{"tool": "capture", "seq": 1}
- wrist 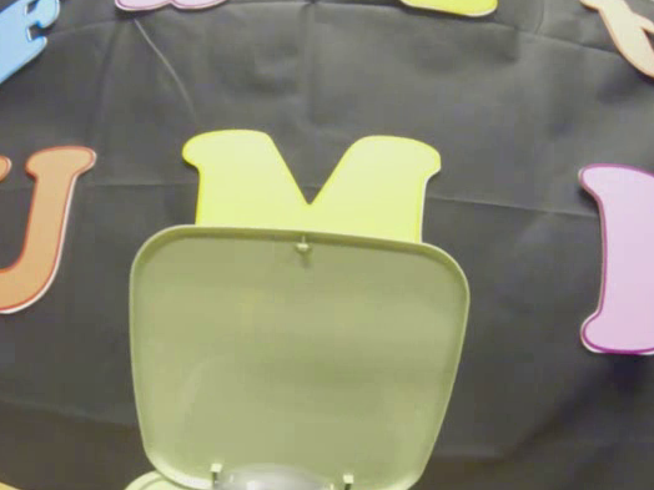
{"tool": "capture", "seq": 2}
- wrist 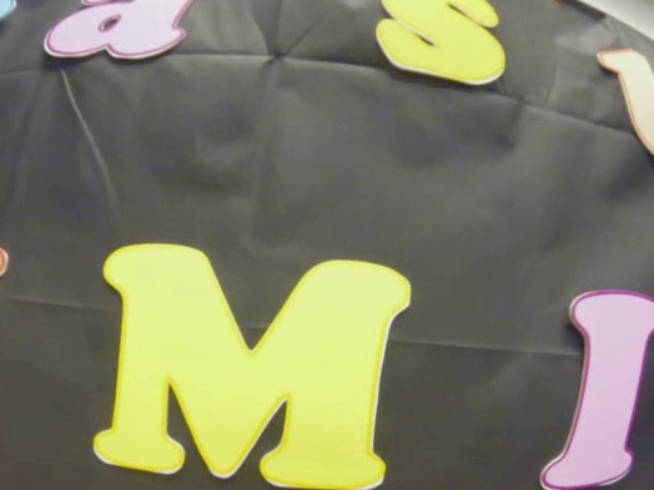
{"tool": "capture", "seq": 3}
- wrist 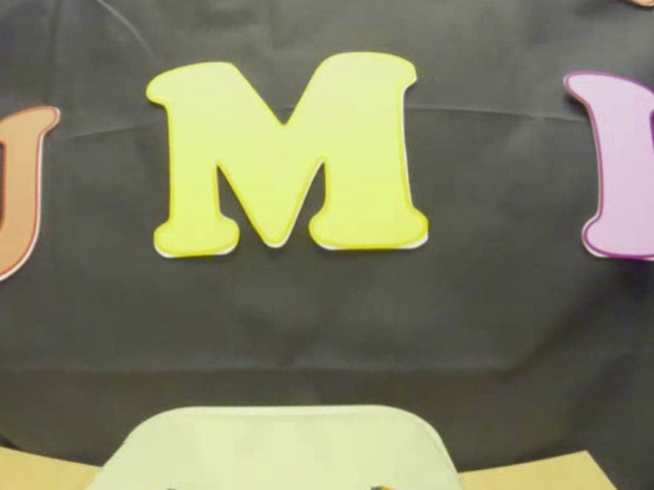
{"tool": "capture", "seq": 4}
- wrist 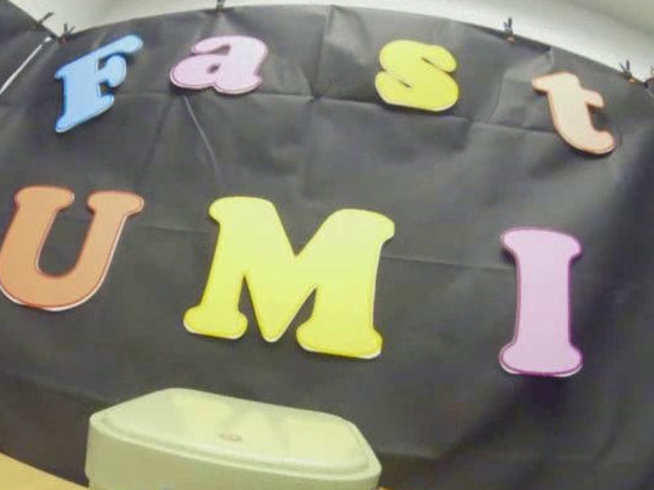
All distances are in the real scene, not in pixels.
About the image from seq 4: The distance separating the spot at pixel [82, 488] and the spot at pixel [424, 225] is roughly 855 millimeters.
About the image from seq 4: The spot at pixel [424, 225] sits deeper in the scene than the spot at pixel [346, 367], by 98 millimeters.
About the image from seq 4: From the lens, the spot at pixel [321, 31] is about 945 millimeters away.
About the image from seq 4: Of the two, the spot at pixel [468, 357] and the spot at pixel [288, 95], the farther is the spot at pixel [288, 95].
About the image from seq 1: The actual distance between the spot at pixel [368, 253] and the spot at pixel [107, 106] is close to 555 millimeters.
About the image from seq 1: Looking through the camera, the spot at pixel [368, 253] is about 208 millimeters away.
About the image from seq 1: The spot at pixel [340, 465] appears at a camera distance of 216 millimeters.
